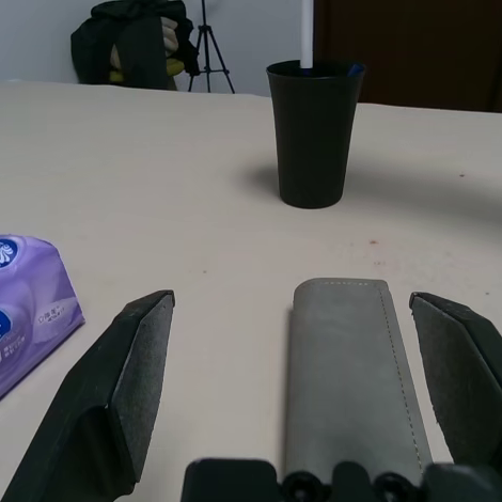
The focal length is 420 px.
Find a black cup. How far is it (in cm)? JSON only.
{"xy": [314, 100], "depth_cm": 32.1}
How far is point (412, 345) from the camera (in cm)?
24.1
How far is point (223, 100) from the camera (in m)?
0.739
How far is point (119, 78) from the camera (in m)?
1.591
